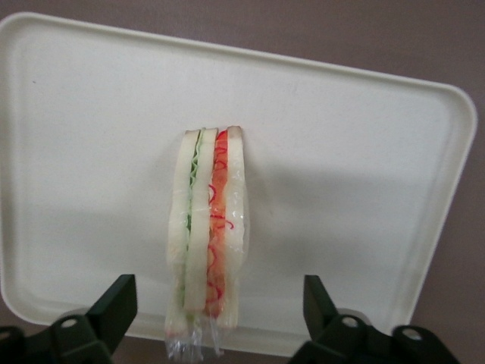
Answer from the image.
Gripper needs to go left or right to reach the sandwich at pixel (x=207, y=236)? left
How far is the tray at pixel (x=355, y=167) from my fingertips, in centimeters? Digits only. 15.2
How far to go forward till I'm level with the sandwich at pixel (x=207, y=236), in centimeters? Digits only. 2.0
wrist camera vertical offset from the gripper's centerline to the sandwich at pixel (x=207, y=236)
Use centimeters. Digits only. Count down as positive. -1.9
